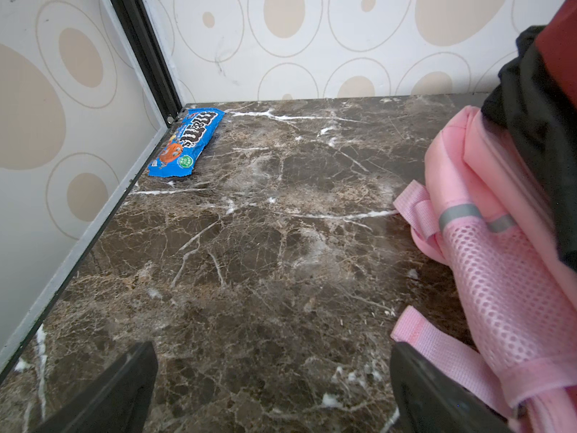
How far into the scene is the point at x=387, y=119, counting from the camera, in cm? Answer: 32.6 centimetres
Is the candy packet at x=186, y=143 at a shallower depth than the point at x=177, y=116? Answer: yep
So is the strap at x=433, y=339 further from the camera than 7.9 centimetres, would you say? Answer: yep
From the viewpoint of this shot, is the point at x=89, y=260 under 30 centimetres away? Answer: yep
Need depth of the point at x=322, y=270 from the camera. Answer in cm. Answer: 19.9 centimetres
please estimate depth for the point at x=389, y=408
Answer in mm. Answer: 145 millimetres
